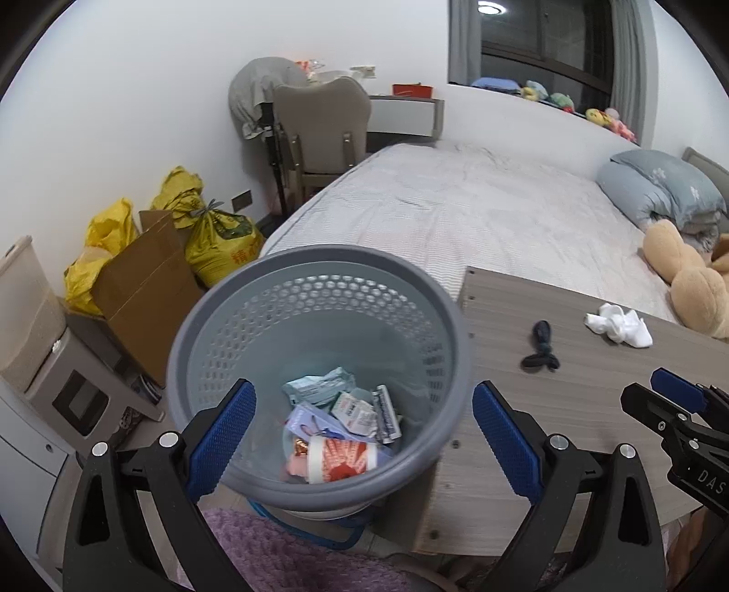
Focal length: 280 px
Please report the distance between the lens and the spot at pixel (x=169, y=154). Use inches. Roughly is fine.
34 inches
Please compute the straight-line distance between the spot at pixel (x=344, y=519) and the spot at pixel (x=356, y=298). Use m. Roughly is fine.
0.47 metres
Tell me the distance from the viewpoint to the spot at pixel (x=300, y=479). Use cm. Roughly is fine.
31 centimetres
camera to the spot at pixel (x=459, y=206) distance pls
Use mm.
696 millimetres
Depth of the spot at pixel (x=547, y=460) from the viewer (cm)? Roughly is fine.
6 centimetres
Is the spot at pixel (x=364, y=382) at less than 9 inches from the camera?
No
